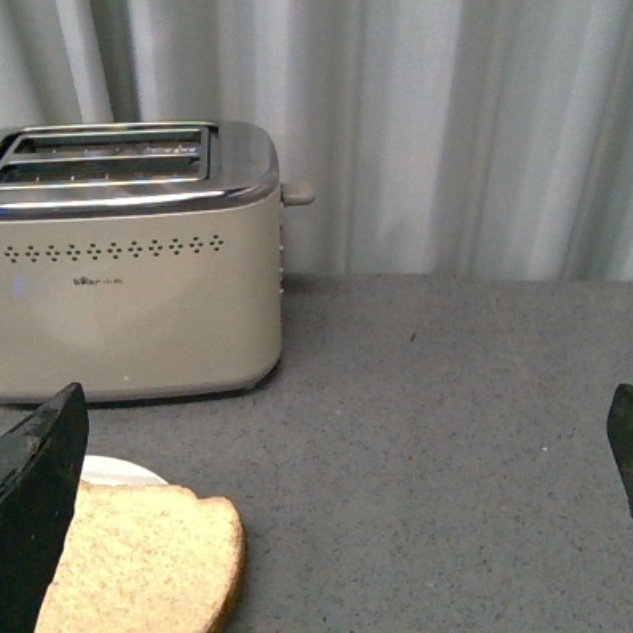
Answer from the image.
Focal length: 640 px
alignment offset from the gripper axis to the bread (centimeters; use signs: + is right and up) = (-8.3, -25.7)
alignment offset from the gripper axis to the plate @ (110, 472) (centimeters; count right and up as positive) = (-12.5, -26.9)
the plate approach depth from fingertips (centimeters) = 22.0
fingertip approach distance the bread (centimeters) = 15.1
